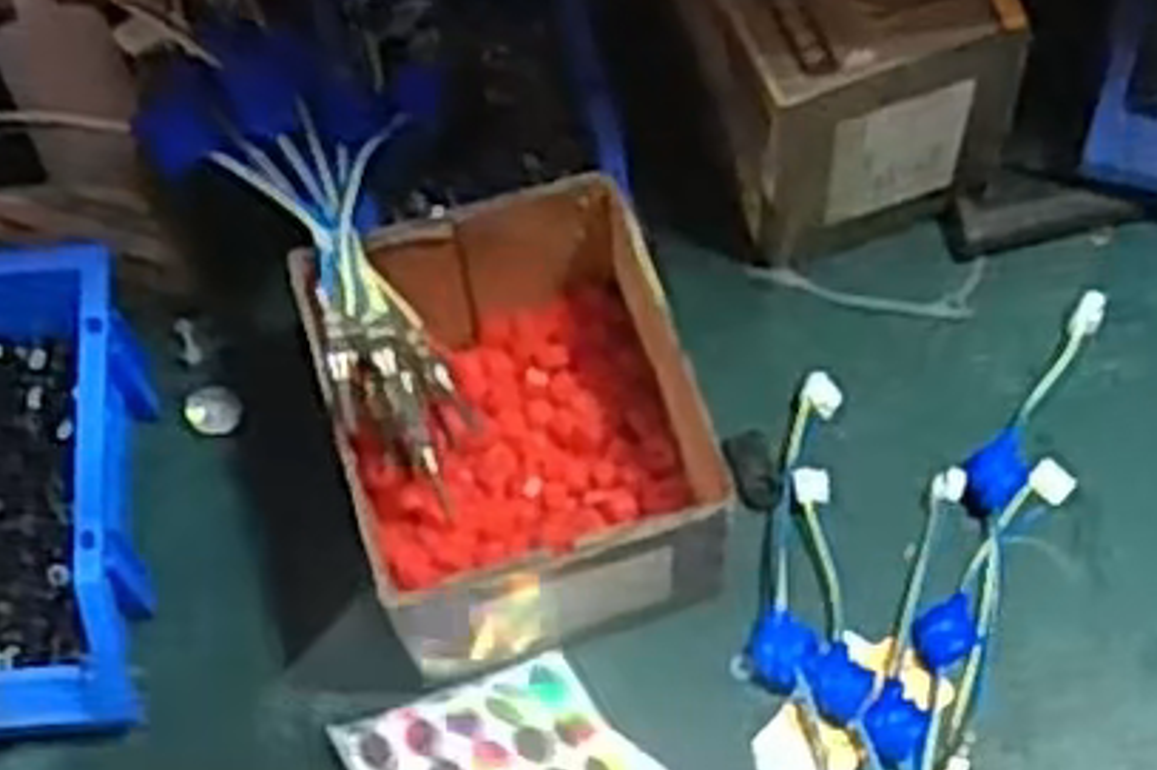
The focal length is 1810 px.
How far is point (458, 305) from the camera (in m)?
0.665
